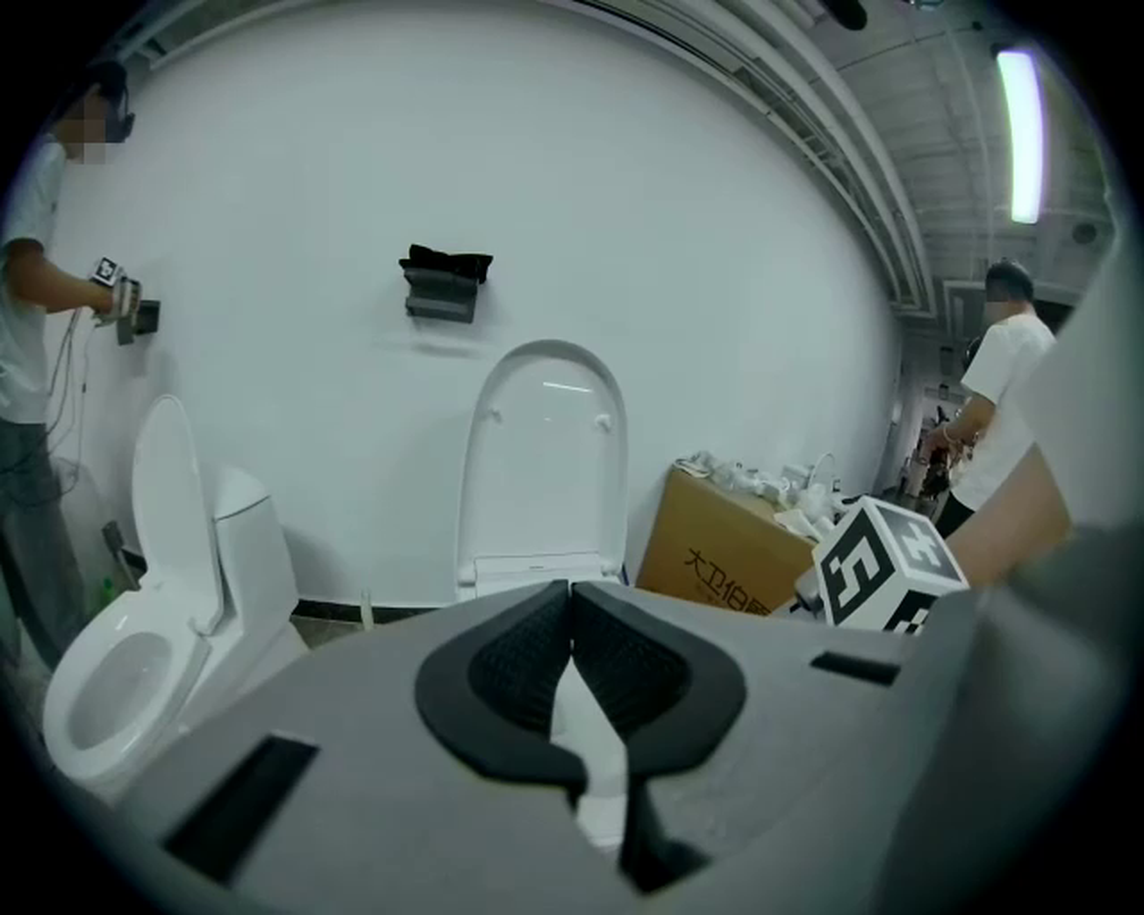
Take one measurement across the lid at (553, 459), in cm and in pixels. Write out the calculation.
True size ≈ 37.4 cm
Edges: (465, 459), (626, 459)
Size in the image = 626 - 465 = 161 px
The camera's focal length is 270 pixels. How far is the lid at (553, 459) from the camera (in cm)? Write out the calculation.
Depth = focal length * true size / size in the image = 270 * 37.4 / 161 = 62.7 cm
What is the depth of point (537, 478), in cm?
60.0
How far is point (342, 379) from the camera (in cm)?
57.6
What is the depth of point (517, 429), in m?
0.57
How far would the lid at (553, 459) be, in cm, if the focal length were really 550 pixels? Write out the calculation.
Depth = focal length * true size / size in the image = 550 * 37.4 / 161 = 127.8 cm
